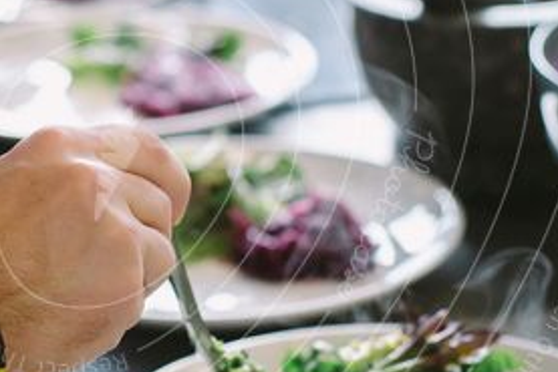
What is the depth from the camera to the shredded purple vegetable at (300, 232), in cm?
90.9
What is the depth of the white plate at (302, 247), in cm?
91.2
